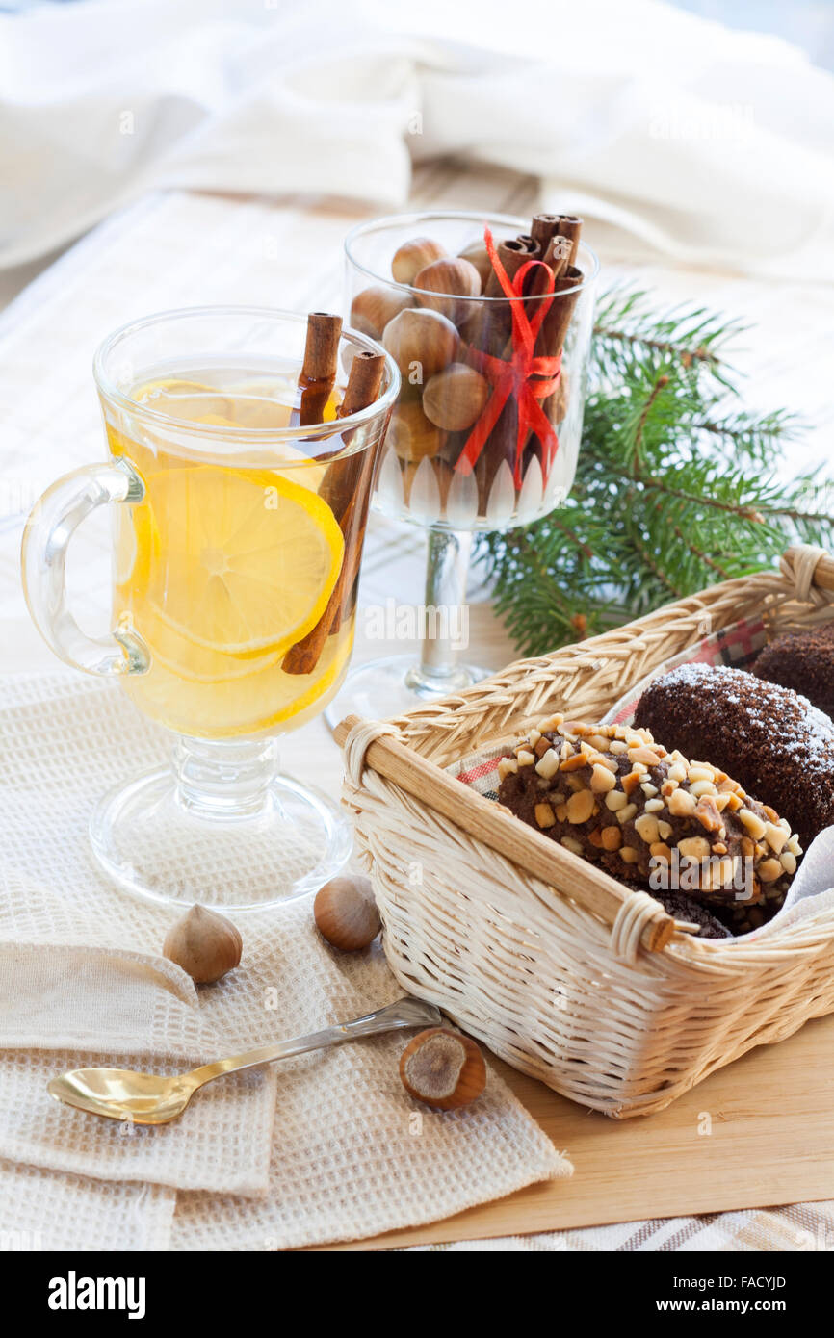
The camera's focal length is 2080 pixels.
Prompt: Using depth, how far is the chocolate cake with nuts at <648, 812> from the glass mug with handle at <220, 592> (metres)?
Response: About 0.120 metres.

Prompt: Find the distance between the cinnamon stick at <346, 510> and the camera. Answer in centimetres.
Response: About 52.6 centimetres.

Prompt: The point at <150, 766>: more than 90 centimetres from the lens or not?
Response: No.

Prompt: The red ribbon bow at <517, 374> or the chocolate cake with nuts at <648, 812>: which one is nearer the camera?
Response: The chocolate cake with nuts.

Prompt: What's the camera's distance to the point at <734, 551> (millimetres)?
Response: About 674 millimetres.

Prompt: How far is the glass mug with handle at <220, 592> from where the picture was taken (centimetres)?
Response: About 51.7 centimetres.

